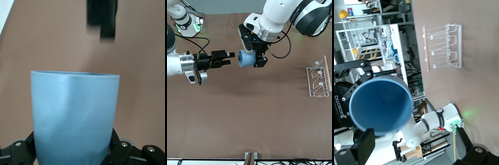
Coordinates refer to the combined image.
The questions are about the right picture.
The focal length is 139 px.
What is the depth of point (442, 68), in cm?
101.3
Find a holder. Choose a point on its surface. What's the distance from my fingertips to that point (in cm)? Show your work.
Where the fingertips would meet: at (415, 130), depth ≈ 16.4 cm
Holder: at (443, 52), depth ≈ 92.3 cm
Forward = object depth − fingertip depth = 92.3 − 16.4 = 75.9 cm
Right of the fingertips ≈ 13.7 cm
Down from the fingertips ≈ -24.1 cm
Straight-line distance = √(forward² + right² + down²) = √(75.9² + 13.7² + (-24.1)²) = 80.8 cm
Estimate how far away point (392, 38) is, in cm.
273.7
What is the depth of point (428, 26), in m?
1.077
